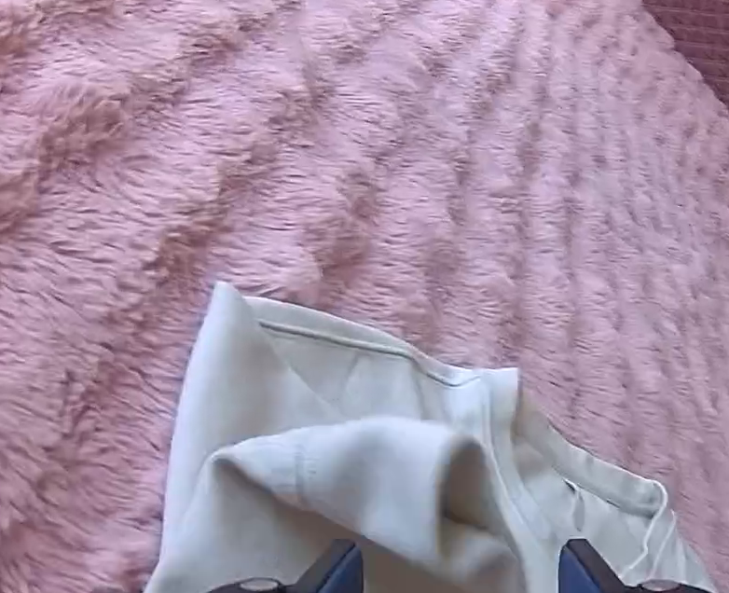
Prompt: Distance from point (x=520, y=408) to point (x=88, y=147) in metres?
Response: roughly 0.274 meters

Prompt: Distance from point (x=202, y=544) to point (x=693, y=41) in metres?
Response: roughly 1.836 meters

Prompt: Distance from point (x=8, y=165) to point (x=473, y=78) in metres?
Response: roughly 0.523 meters

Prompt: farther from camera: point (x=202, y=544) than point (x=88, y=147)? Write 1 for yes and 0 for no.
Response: 0

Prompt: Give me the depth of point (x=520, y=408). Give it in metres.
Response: Roughly 0.395 meters.

